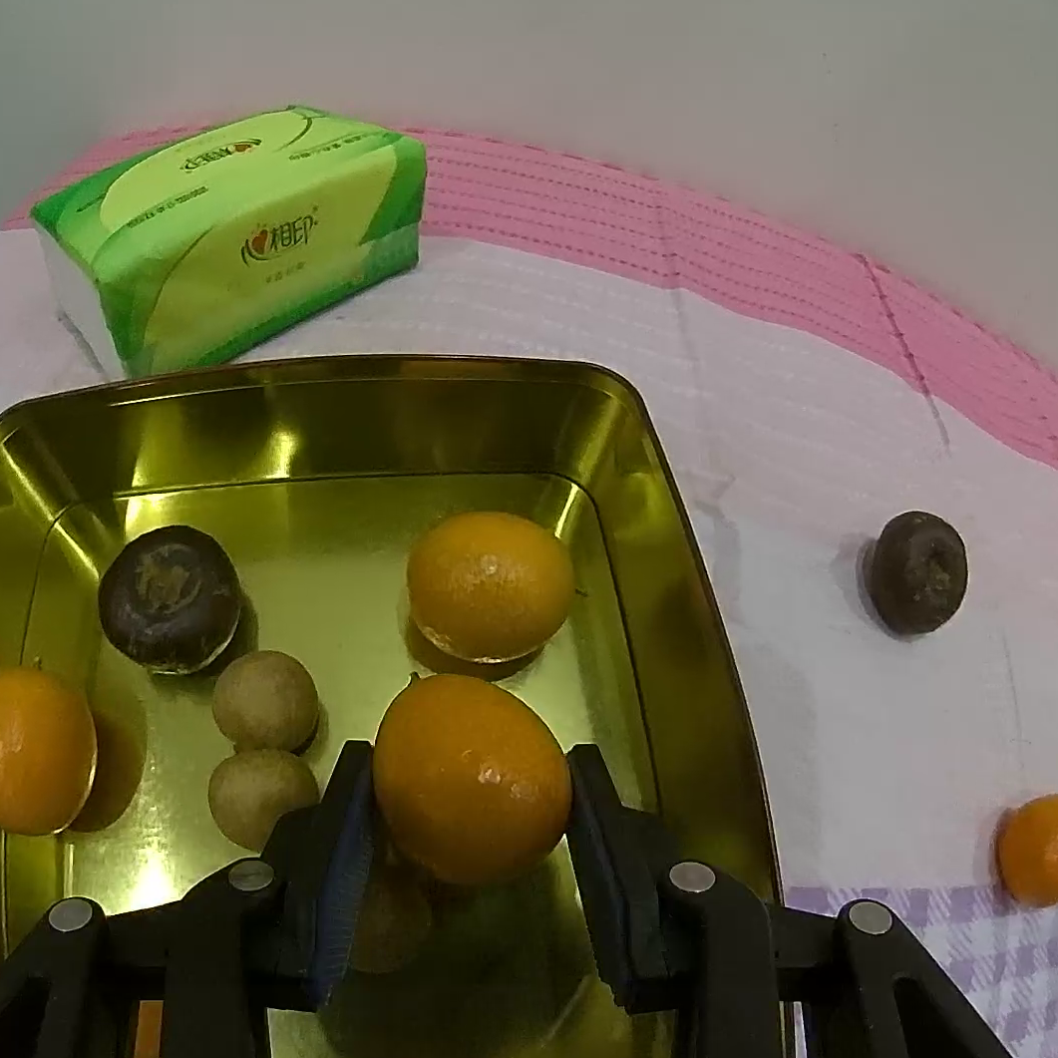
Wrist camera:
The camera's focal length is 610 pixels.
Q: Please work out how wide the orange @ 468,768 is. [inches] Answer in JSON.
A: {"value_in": 1.3}
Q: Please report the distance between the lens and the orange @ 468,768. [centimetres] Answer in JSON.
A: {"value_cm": 9.6}
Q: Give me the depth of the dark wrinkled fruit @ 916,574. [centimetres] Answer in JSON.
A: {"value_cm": 16.4}
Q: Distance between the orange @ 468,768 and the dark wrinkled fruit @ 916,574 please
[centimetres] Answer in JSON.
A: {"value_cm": 16.8}
